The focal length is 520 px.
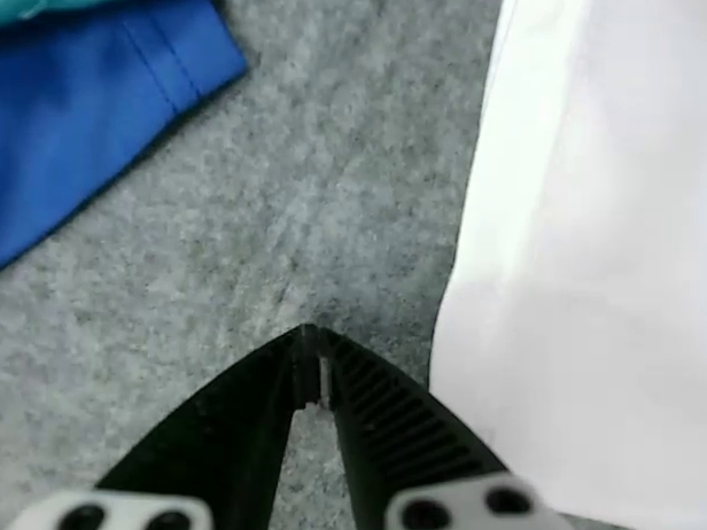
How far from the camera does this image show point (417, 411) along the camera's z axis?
9.6 cm

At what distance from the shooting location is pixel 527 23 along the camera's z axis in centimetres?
11.1

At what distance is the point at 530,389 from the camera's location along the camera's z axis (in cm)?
12.6

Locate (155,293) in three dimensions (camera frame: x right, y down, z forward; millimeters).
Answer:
(-48, 7, 125)

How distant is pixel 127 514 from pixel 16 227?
0.080 m

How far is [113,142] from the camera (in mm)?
113

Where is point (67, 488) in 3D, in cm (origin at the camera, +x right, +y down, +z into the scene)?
(-7.6, 5.9, 13.8)

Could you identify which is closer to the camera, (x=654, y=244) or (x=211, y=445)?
(x=211, y=445)

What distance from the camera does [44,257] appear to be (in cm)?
12.4

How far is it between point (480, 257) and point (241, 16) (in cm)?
7.5

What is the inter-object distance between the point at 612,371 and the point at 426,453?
0.062 m

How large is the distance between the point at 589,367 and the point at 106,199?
0.393 ft

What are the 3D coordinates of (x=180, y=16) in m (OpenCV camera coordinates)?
(-0.036, -0.052, 0.107)

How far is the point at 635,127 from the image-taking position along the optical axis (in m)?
0.114

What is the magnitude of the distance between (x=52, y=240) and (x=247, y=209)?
0.158 feet

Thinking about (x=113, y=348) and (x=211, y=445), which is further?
(x=113, y=348)

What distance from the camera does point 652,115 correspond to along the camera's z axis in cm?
11.3

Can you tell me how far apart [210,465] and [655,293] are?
102 mm

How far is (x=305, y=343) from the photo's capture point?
0.117m

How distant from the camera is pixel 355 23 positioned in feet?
0.366

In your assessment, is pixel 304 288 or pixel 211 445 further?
pixel 304 288
